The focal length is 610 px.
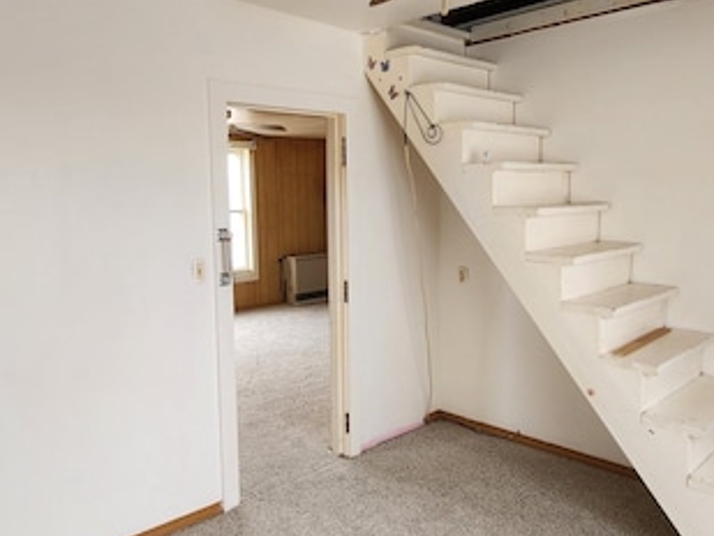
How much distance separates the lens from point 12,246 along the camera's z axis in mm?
2188

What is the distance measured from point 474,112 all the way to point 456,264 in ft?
3.30

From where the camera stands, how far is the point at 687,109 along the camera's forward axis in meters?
2.80

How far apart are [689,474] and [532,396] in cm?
130

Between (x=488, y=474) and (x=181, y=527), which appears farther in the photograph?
(x=488, y=474)

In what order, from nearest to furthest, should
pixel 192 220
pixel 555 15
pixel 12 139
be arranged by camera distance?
pixel 12 139 → pixel 192 220 → pixel 555 15

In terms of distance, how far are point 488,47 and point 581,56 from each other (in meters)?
0.59

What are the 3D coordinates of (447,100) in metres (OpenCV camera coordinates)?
(0.45, -0.82, 3.01)

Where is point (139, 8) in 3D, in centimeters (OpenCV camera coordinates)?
(-85, -101, 243)

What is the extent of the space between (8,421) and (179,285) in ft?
2.62

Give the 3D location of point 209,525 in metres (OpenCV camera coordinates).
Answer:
(-0.65, 1.14, 2.73)

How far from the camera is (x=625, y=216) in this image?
3082 mm

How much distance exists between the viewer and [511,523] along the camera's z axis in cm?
271

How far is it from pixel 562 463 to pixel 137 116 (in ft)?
9.00

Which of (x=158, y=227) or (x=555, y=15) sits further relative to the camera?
(x=555, y=15)

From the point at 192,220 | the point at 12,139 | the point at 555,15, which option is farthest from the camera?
the point at 555,15

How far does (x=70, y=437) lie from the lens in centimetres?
235

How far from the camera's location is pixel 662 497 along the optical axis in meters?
2.34

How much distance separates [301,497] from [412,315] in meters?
1.29

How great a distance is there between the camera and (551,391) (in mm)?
3445

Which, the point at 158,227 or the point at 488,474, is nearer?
the point at 158,227

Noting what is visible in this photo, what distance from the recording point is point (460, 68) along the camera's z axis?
10.9 ft

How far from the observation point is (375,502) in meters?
2.91
